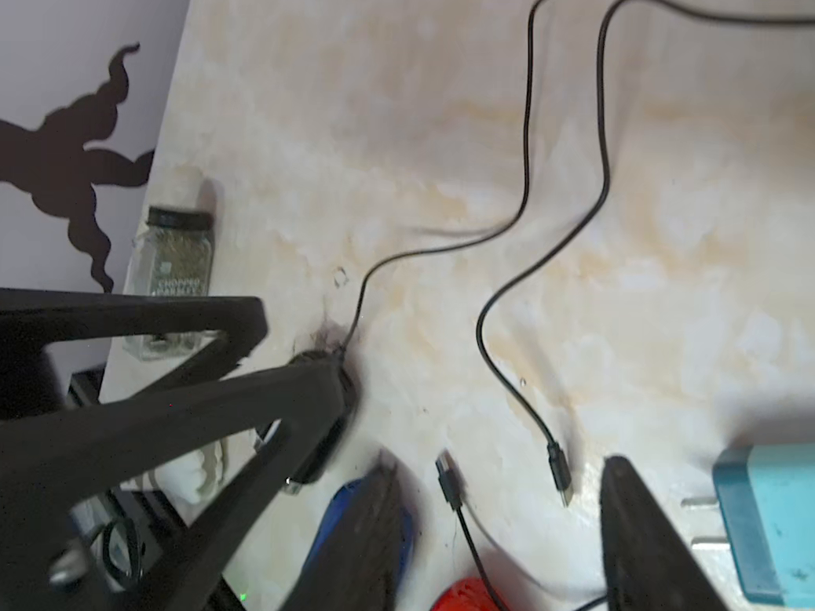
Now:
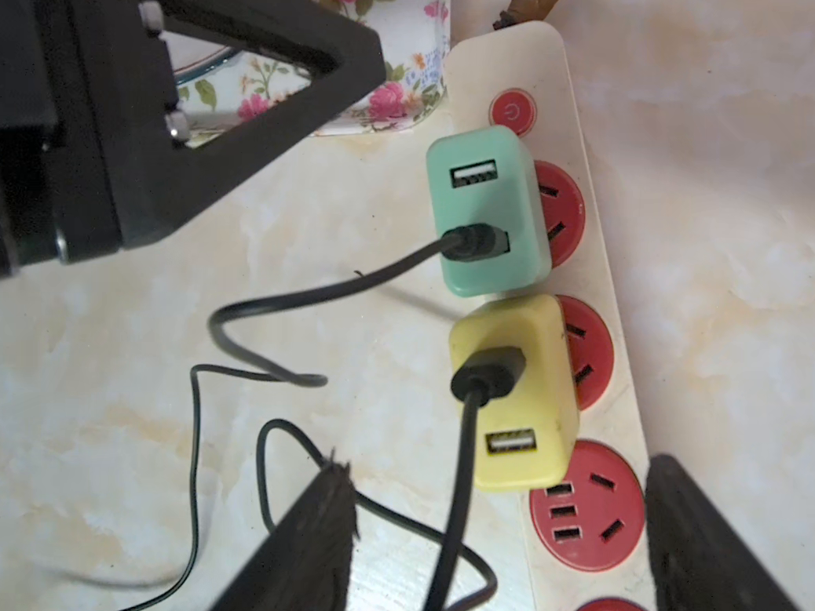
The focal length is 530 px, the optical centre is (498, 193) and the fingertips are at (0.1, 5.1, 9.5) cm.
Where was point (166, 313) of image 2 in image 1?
[494, 20]
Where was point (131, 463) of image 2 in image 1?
[471, 141]
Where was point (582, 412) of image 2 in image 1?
out of view
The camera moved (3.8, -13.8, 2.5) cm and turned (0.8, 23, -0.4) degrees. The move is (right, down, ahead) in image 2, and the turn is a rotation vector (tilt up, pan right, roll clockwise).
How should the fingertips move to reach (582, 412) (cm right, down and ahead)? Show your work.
Same point in image 1: out of view, so can't triangulate
Depth ≈ 17.9 cm
Right of the camera ≈ 2.9 cm
Down from the camera ≈ 7.0 cm
Offset = (right, down, depth) - fingertips = (2.9, 7.0, 17.9) - (0.1, 5.1, 9.5) = (2.8, 1.9, 8.4) cm
If I closed now, would that point be between the fingertips? no
